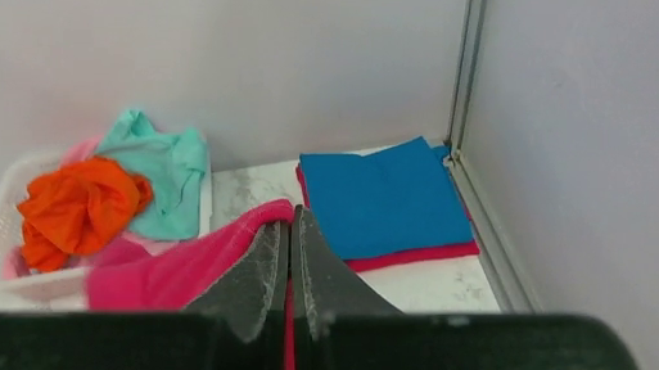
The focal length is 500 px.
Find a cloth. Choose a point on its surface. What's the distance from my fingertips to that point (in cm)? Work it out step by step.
Where the fingertips would meet: at (290, 221), depth ≈ 14.9 cm
Cloth: at (81, 204), depth ≈ 74.0 cm
Forward = object depth − fingertip depth = 74.0 − 14.9 = 59.1 cm
Right of the fingertips ≈ -31.7 cm
Down from the fingertips ≈ 5.8 cm
Total distance = √(forward² + right² + down²) = √(59.1² + (-31.7)² + 5.8²) = 67.3 cm
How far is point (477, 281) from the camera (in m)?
0.73
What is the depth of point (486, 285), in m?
0.72
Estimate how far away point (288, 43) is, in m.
0.78
